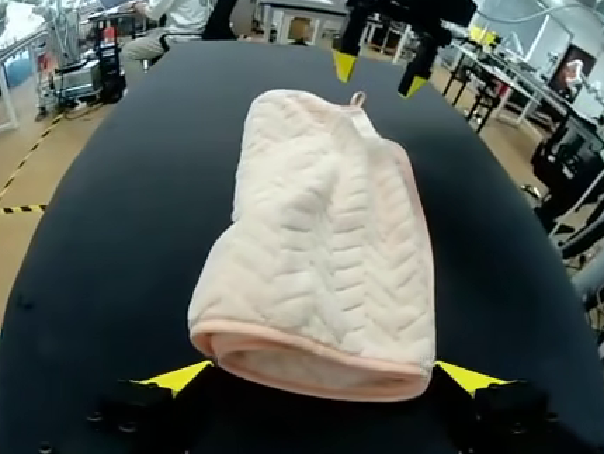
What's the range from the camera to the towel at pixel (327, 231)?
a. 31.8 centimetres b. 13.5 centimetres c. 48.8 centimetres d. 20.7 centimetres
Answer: d
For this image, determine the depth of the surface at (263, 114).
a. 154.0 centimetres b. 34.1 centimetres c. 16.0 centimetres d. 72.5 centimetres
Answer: b
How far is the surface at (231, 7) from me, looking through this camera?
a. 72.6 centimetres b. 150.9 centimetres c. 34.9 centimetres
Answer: b
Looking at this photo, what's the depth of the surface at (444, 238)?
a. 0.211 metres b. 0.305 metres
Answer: b
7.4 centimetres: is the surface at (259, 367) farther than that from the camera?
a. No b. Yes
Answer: b
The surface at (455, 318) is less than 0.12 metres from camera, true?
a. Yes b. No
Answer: b
